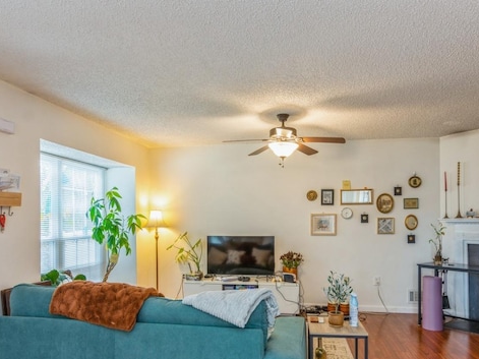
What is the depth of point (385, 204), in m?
5.00
